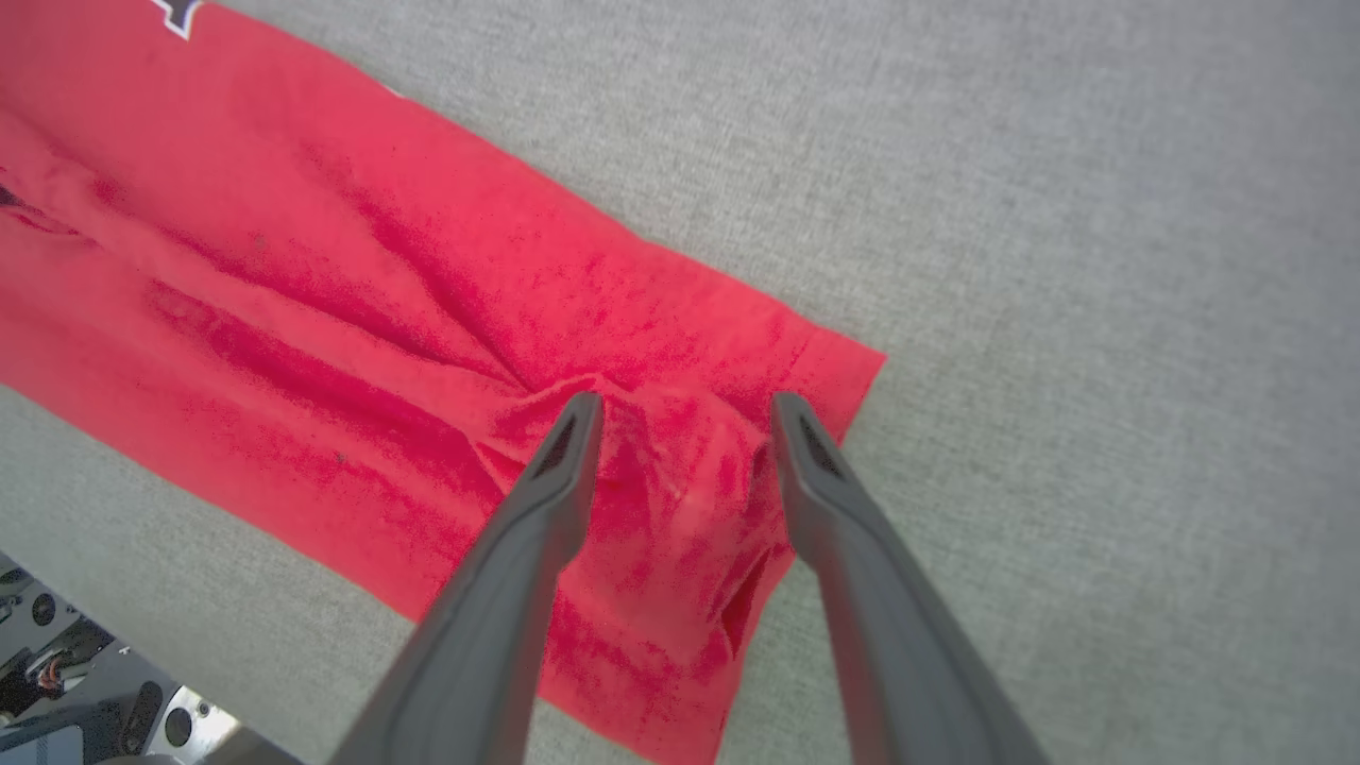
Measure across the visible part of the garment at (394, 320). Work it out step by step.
Physical span ≈ 12.7 cm
Opposite edges: (277, 536), (489, 146)
Apparent span = √((489 − 277)² + (536 − 146)²) = 444 px
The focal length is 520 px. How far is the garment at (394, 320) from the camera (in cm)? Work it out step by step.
Depth = focal length × physical span / apparent span = 520 × 12.7 / 444 = 14.9 cm
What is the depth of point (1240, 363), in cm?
12.5
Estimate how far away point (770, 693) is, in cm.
12.8
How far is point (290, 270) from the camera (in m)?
0.150
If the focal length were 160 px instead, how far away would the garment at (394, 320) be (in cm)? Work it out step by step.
Depth = focal length × physical span / apparent span = 160 × 12.7 / 444 = 4.6 cm
